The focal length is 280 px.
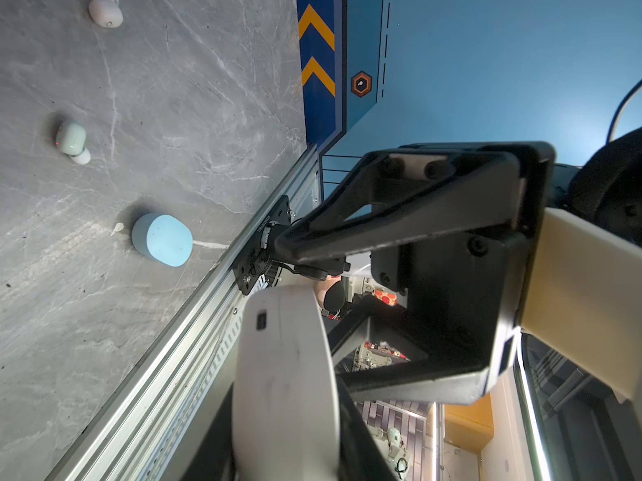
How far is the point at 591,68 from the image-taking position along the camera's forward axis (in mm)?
512

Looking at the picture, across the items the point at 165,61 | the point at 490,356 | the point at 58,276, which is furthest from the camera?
the point at 165,61

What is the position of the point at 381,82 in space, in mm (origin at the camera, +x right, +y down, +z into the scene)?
(119, -306, 585)

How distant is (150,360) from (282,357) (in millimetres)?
283

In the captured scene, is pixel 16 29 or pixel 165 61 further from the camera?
pixel 165 61

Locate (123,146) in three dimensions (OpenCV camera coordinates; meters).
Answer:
(-0.166, -0.073, 0.211)

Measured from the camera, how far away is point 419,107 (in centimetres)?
59.8

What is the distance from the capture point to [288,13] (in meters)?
0.457

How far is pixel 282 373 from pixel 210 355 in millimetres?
367

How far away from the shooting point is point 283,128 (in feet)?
1.652

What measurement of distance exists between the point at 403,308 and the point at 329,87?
57.0 centimetres

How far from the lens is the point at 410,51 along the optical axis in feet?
1.791

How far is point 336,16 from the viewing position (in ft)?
1.759

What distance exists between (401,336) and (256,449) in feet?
0.332

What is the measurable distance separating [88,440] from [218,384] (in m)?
0.199

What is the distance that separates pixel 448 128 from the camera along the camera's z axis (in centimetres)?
61.0

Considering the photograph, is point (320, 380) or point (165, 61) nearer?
point (320, 380)

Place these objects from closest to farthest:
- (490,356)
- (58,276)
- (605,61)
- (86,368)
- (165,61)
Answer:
(490,356)
(58,276)
(86,368)
(165,61)
(605,61)

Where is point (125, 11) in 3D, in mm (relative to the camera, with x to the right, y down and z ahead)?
(-154, -169, 197)

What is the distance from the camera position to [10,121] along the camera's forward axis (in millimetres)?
141

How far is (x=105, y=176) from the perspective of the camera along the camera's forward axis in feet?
0.658

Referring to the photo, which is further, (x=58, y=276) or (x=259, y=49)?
(x=259, y=49)

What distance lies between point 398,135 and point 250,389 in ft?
2.153
